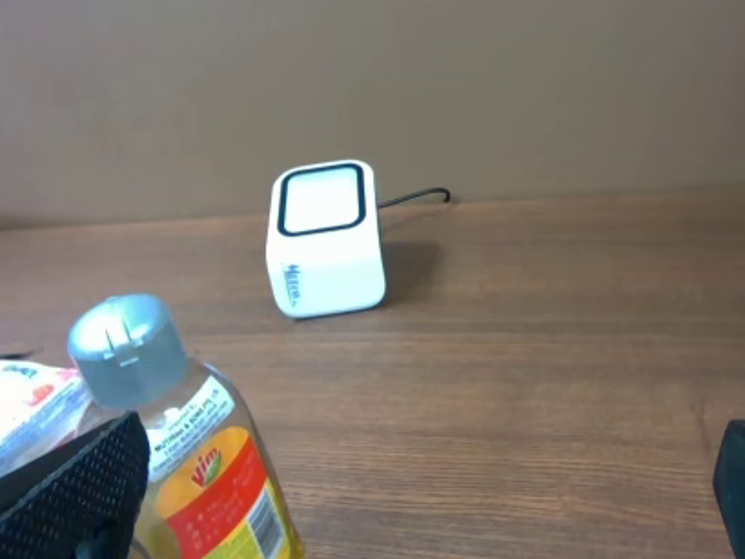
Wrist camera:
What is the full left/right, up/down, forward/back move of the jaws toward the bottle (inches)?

left 2.9 in, down 4.0 in, forward 2.8 in

